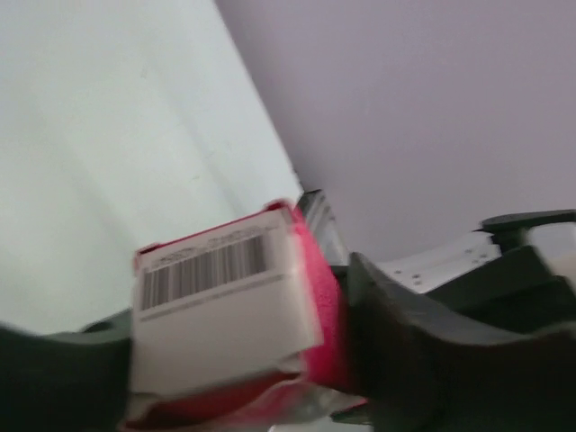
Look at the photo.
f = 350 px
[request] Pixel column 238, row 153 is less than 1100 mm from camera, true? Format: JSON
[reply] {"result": true}
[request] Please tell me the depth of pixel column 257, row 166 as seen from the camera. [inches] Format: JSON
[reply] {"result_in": 23.9}
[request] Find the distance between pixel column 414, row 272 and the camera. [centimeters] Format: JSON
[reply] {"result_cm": 49.5}
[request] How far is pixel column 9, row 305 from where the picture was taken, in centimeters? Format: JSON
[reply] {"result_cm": 25.8}
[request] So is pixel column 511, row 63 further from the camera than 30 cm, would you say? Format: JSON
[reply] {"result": true}
